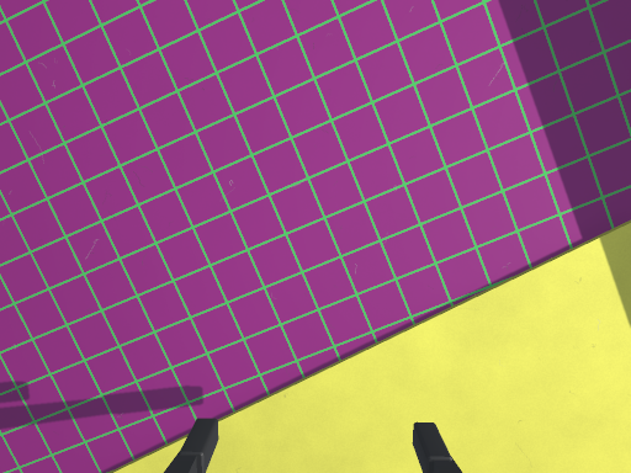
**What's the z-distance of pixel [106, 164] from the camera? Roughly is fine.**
17 centimetres.

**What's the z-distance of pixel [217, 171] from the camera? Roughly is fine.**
17 centimetres.

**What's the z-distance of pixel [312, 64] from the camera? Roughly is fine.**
16 centimetres.

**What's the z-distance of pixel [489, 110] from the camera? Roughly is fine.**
16 centimetres.

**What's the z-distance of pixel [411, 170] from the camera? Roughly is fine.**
17 centimetres.

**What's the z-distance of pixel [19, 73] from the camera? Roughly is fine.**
17 centimetres.

